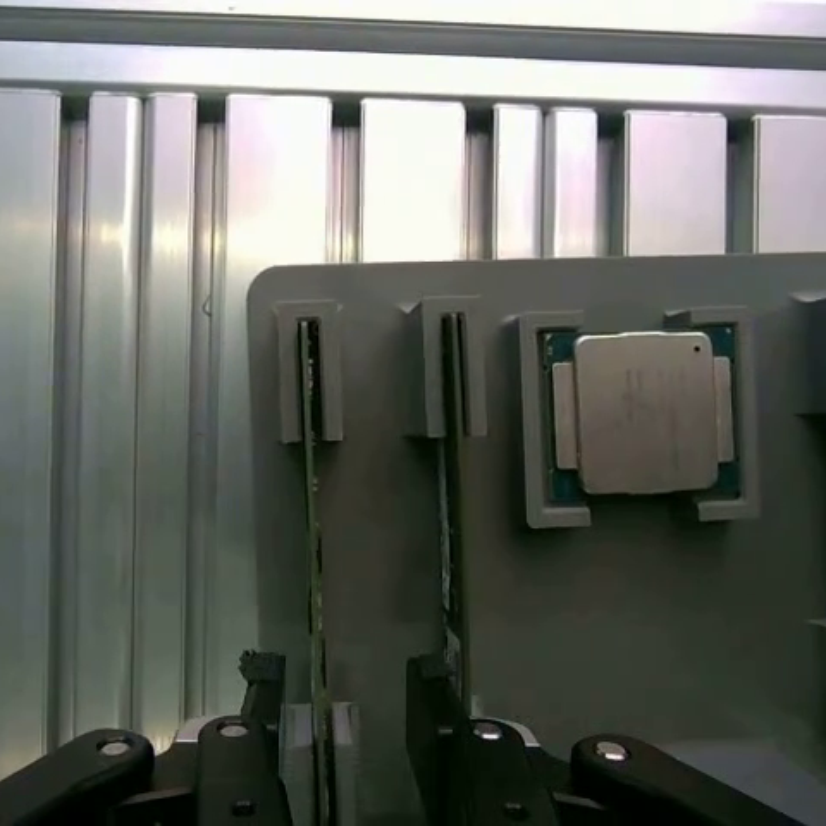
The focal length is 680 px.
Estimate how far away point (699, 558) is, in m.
0.19
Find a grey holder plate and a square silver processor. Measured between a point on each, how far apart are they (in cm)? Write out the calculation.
Grey holder plate: at (653, 623), depth ≈ 19.3 cm
Square silver processor: at (646, 386), depth ≈ 17.9 cm
Gap across the image ≈ 6.8 cm
Depth gap = 19.3 − 17.9 = 1.4 cm
Total distance = √(gap across the image² + depth gap²) = √(6.8² + 1.4²) = 6.9 cm
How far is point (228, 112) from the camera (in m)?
0.20
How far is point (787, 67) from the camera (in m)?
0.20
